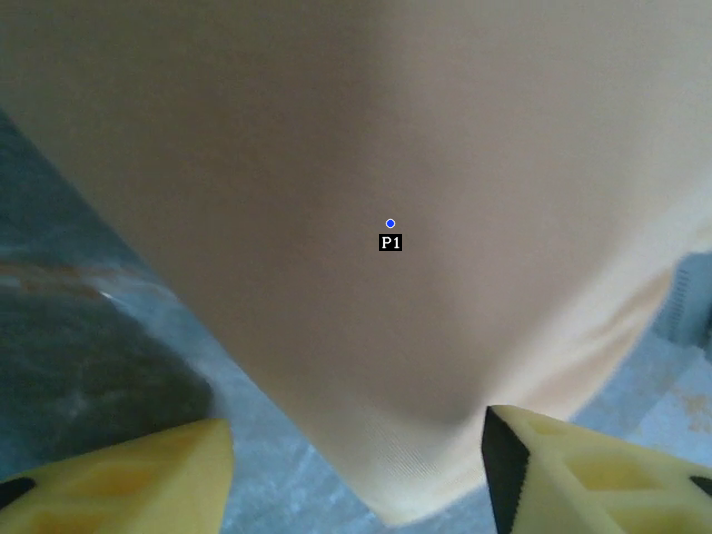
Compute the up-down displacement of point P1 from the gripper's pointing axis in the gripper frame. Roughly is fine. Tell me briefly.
Roughly 4 cm up.
